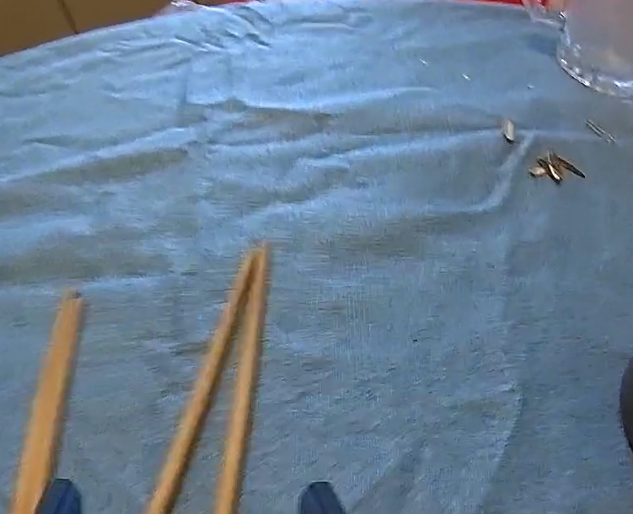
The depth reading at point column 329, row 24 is 42.1 cm.
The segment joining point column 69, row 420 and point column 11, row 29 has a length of 153.9 cm.
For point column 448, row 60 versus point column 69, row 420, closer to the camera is point column 69, row 420.
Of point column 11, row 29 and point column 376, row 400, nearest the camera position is point column 376, row 400.
